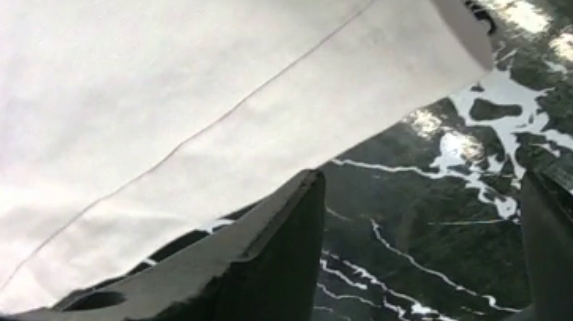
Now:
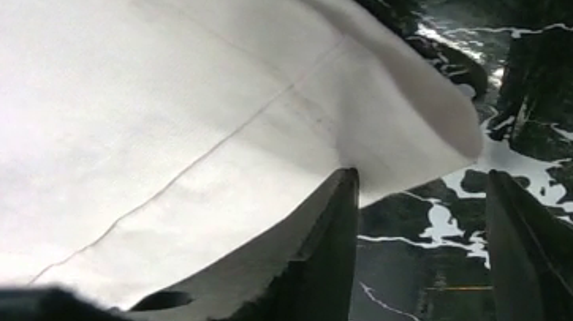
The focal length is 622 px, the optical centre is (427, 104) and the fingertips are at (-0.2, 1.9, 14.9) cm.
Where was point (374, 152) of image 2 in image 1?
[413, 71]
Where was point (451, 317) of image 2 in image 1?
[443, 257]
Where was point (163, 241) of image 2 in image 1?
[215, 166]
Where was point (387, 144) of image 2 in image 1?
[424, 63]
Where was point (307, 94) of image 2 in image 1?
[371, 20]
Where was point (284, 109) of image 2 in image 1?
[349, 34]
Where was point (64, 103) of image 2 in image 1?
[172, 26]
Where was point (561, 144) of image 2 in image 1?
[548, 75]
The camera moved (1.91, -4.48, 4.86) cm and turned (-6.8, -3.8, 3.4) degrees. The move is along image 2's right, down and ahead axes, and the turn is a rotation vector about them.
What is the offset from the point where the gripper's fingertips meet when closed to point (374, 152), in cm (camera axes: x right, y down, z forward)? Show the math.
Same point in image 1: (413, 71)
Lens distortion: small
With the camera's turn undone = (413, 71) rotated by (6.8, 3.8, -3.4) degrees = (450, -4)
Parallax in y = -4 - 152 = -156 px
Pixels from centre = -4 - 104 = -108 px
Depth = (focal length × move down - pixels from centre × move ahead) / parallax = (622 × (-4.48) - (-108) × 4.86) / (-156) = (-2786.56 - (-524.88)) / (-156) = -2261.68 / (-156) = 14.5 cm
Right of the camera = (x - centre x) × depth / focal length = (374 - 427) × 14.5 / 622 = -1.2 cm
Down from the camera = (y - centre y) × depth / focal length = (152 - 104) × 14.5 / 622 = 1.1 cm
Offset = (right, down, depth) - fingertips = (-1.2, 1.1, 14.5) - (-0.2, 1.9, 14.9) = (-1.0, -0.8, -0.4) cm
If I closed now, would that point be between the fingertips? yes
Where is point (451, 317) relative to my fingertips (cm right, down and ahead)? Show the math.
Same point in image 1: (443, 257)
Lens distortion: small
With the camera's turn undone = (443, 257) rotated by (6.8, 3.8, -3.4) degrees = (490, 179)
Parallax in y = 179 - 317 = -138 px
Pixels from centre = 179 - 104 = 75 px
Depth = (focal length × move down - pixels from centre × move ahead) / parallax = (622 × (-4.48) - 75 × 4.86) / (-138) = (-2786.56 - 364.5) / (-138) = -3151.06 / (-138) = 22.8 cm
Right of the camera = (x - centre x) × depth / focal length = (451 - 427) × 22.8 / 622 = 0.9 cm
Down from the camera = (y - centre y) × depth / focal length = (317 - 104) × 22.8 / 622 = 7.8 cm
Offset = (right, down, depth) - fingertips = (0.9, 7.8, 22.8) - (-0.2, 1.9, 14.9) = (1.1, 5.9, 7.9) cm
If I closed now, would that point be between the fingertips? no
